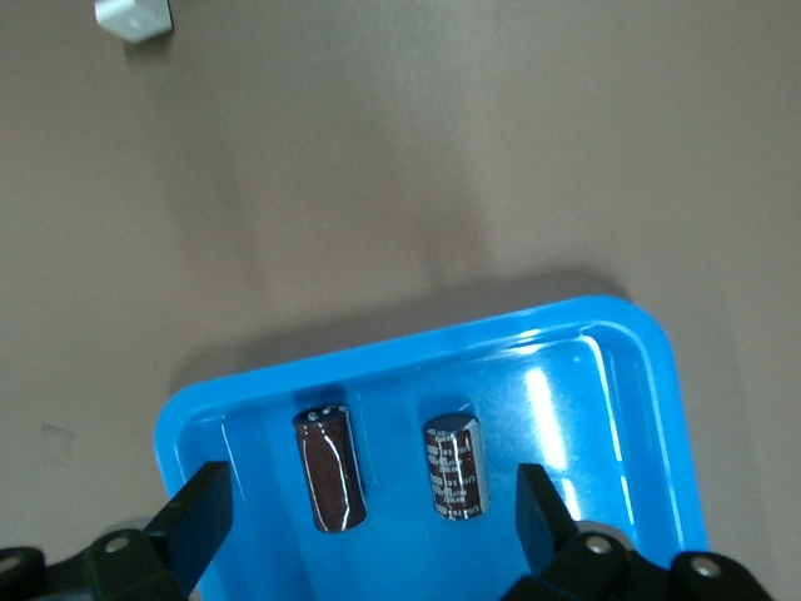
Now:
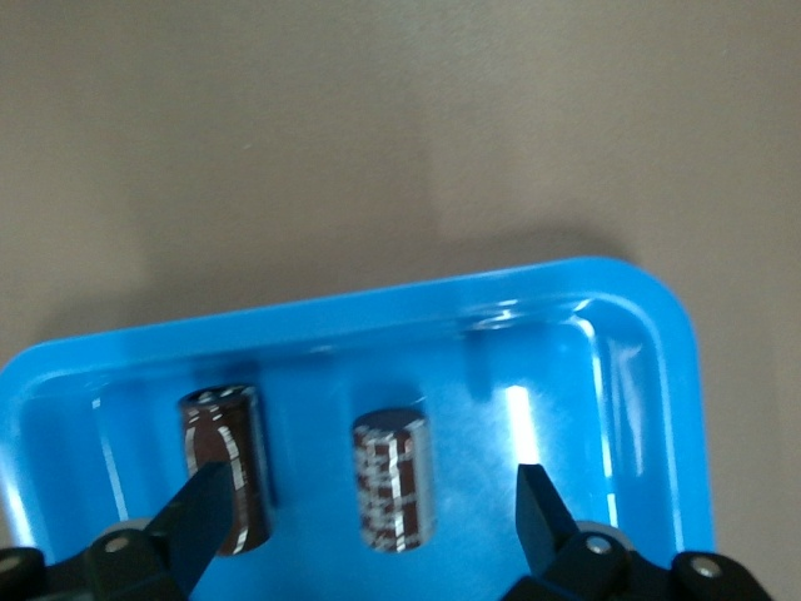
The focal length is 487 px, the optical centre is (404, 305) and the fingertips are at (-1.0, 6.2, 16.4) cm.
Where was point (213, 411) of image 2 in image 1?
[321, 426]
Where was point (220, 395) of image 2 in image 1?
[323, 413]
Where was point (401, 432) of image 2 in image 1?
[460, 431]
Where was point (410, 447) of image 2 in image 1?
[469, 442]
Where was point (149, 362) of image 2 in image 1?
[262, 396]
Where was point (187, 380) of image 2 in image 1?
[291, 404]
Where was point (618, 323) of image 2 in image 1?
[615, 339]
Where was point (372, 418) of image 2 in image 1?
[437, 422]
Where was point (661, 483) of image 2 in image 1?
[658, 463]
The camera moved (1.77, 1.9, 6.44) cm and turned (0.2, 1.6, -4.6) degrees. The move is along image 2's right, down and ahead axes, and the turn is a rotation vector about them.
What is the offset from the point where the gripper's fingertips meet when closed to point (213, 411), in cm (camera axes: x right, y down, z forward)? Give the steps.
In image 1: (321, 426)
Lens distortion: small
Without the rotation = (321, 426) rotated by (-0.2, -1.6, 4.6) degrees = (297, 421)
Parallax in x = 297 - 213 = 84 px
Pixels from centre = 297 - 404 = -107 px
Depth = (focal length × move right - pixels from centre × move ahead) / parallax = (487 × 1.77 - (-107) × 6.44) / 84 = (861.99 - (-689.08)) / 84 = 1551.07 / 84 = 18.5 cm
Right of the camera = (x - centre x) × depth / focal length = (213 - 404) × 18.5 / 487 = -7.3 cm
Down from the camera = (y - centre y) × depth / focal length = (411 - 305) × 18.5 / 487 = 4.0 cm
From the fingertips = (right, down, depth) - fingertips = (-7.3, 4.0, 18.5) - (-1.0, 6.2, 16.4) = (-6.3, -2.2, 2.1) cm
Between the fingers? no
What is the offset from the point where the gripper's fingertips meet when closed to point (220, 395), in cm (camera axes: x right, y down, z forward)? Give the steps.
In image 1: (323, 413)
Lens distortion: small
Without the rotation = (323, 413) rotated by (-0.2, -1.6, 4.6) degrees = (300, 408)
Parallax in x = 300 - 220 = 80 px
Pixels from centre = 300 - 404 = -104 px
Depth = (focal length × move right - pixels from centre × move ahead) / parallax = (487 × 1.77 - (-104) × 6.44) / 80 = (861.99 - (-669.76)) / 80 = 1531.75 / 80 = 19.1 cm
Right of the camera = (x - centre x) × depth / focal length = (220 - 404) × 19.1 / 487 = -7.2 cm
Down from the camera = (y - centre y) × depth / focal length = (395 - 305) × 19.1 / 487 = 3.5 cm
From the fingertips = (right, down, depth) - fingertips = (-7.2, 3.5, 19.1) - (-1.0, 6.2, 16.4) = (-6.2, -2.7, 2.7) cm
Between the fingers? no
